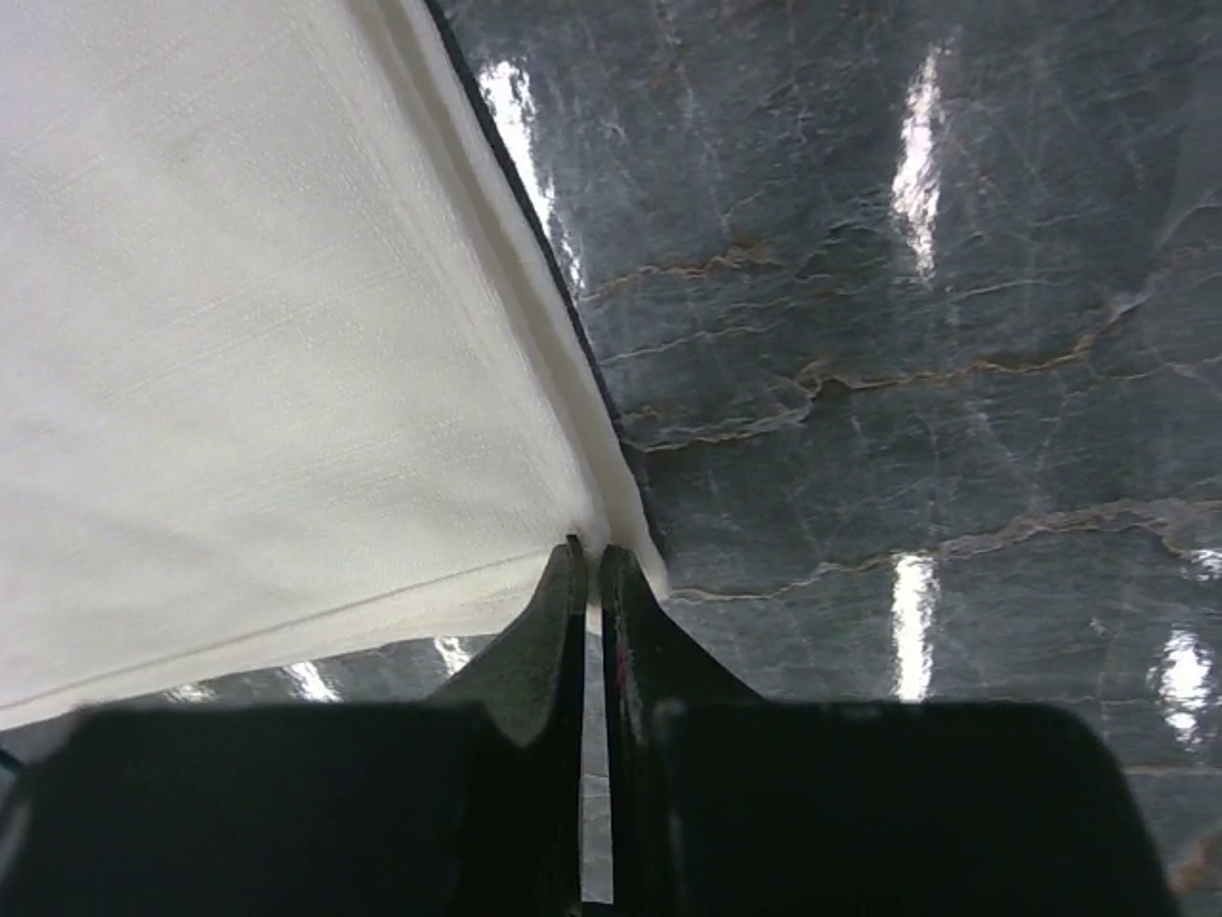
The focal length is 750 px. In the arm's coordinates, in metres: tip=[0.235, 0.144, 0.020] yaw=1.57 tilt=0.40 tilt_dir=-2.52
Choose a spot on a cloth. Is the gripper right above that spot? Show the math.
Cloth: at (308, 428)
Where the gripper would land: (608, 536)
Offset right in the image ≈ -0.064 m
Offset up in the image ≈ 0.020 m
Image right, in the arm's axes = (cos(yaw), sin(yaw)) = (cos(1.57), sin(1.57)) = (0.001, 1.000)
Image up, in the arm's axes = (-sin(yaw), cos(yaw)) = (-1.000, 0.001)
Move = offset right × image right + offset up × image up = -0.064 × (0.001, 1.000) + 0.020 × (-1.000, 0.001) = (-0.020, -0.064) m
Goal = tip + move = (0.235, 0.144) + (-0.020, -0.064) = (0.215, 0.080) m
Distance to move = √((-0.020)² + (-0.064)²) = 0.067 m
Lined up (within 0.02 m)? 0.067 ≥ 0.02, so no
